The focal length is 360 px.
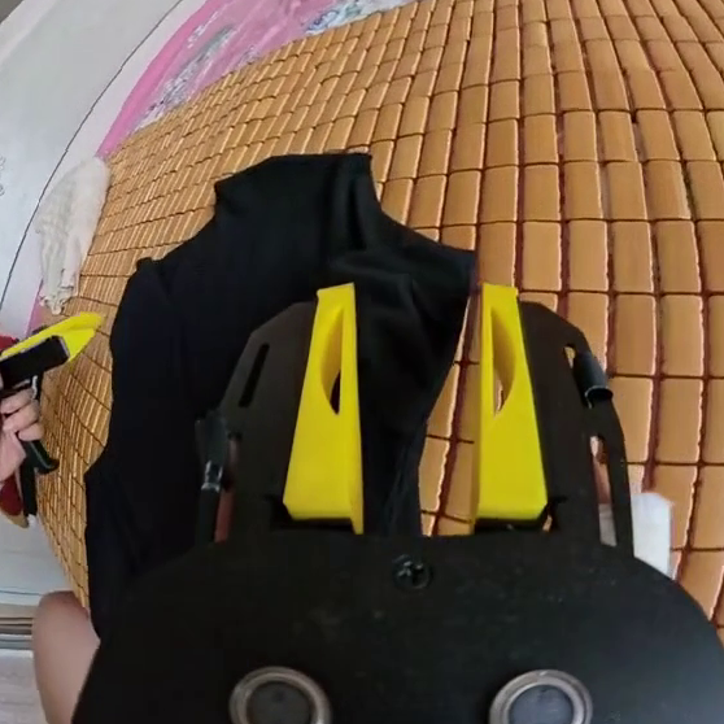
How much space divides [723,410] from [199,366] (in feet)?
1.170

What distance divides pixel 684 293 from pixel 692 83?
6.29 inches

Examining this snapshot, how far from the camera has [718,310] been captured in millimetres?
124

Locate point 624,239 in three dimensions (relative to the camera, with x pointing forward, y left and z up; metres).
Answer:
(0.155, -0.142, 0.061)

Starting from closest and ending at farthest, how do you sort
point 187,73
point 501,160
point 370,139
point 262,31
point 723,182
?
point 723,182 → point 501,160 → point 370,139 → point 262,31 → point 187,73

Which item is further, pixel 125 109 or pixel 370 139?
pixel 125 109

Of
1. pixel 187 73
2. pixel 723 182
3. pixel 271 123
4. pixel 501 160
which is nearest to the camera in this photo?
pixel 723 182

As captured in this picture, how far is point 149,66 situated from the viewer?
0.845 metres

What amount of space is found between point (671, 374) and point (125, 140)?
118.0cm

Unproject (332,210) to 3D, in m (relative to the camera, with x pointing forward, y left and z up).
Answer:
(0.244, 0.023, 0.106)

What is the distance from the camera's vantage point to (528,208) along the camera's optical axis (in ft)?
0.617

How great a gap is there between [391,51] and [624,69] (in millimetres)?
239

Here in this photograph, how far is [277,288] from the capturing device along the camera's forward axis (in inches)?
10.51

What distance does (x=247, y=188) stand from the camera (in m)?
0.294

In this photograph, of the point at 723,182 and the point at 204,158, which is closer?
the point at 723,182

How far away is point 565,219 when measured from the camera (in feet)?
0.575

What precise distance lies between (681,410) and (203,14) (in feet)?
5.178

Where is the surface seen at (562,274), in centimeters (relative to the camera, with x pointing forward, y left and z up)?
(17.4, -10.9, 4.5)

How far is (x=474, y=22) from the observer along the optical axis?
0.766 ft

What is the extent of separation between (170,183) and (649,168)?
1.933 feet

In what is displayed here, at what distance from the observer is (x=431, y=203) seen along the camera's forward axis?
226 mm

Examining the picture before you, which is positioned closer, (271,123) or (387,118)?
(387,118)

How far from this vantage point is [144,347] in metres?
0.328
